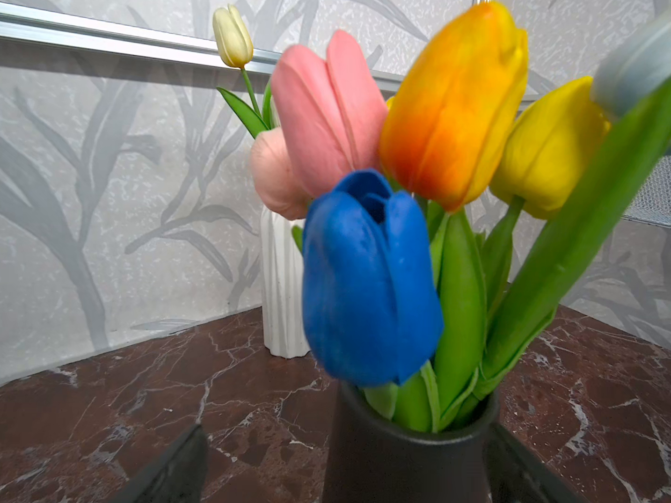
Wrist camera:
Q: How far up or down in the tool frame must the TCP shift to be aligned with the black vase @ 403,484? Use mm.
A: Down: 35 millimeters.
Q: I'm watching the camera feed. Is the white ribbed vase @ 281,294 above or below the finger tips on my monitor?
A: Above.
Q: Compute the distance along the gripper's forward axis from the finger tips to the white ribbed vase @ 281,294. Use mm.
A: Roughly 306 millimeters.
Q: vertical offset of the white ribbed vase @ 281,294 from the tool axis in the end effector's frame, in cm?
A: Down: 14 centimeters.
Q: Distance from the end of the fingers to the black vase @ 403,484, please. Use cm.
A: Roughly 4 centimeters.
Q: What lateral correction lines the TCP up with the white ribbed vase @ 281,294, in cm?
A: Left: 8 centimeters.
